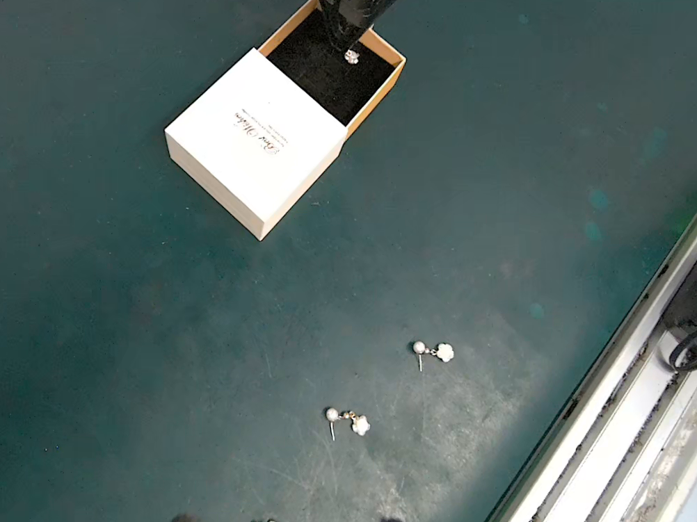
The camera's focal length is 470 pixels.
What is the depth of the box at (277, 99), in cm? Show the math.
Actual size ~ 9.5 cm
Edge pixels: (237, 63), (338, 154)
Size in the image = sqrt((338 - 237)**2 + (154 - 63)**2) = 136 px
Distance from the camera = focal length * actual size / size in the image = 470 * 9.5 / 136 = 32.8 cm
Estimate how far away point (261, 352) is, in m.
0.321
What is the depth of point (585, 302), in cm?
35.8
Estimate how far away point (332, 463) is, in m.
0.308
